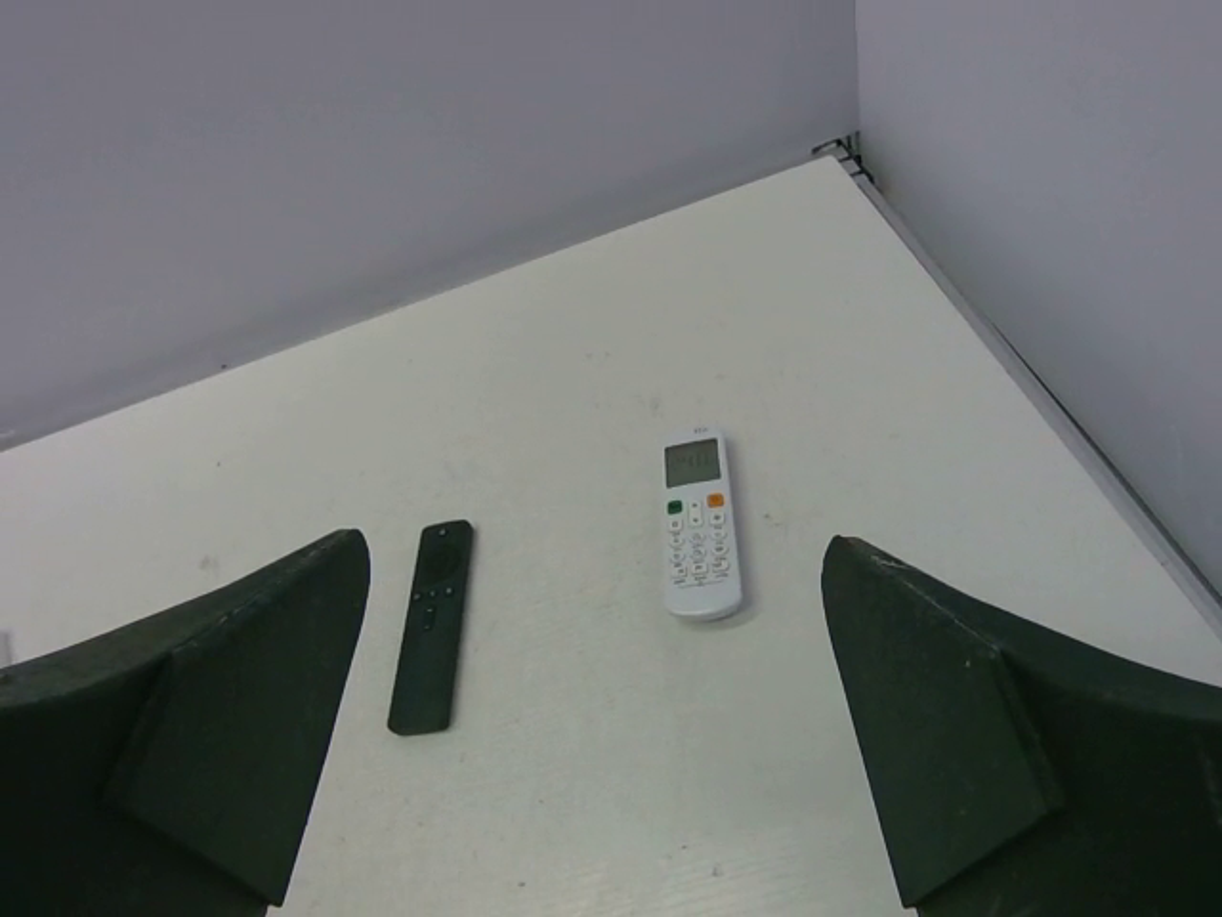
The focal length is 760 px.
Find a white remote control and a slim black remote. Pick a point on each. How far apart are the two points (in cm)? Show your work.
White remote control: pixel (697, 507), depth ≈ 48.1 cm
Slim black remote: pixel (422, 702), depth ≈ 45.4 cm
Offset in the image plane ≈ 20.5 cm
Depth offset = 48.1 − 45.4 = 2.7 cm
Distance = √(offset in the image plane² + depth offset²) = √(20.5² + 2.7²) = 20.7 cm
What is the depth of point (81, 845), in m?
0.068
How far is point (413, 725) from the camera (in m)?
0.447
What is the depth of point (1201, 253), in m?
0.339
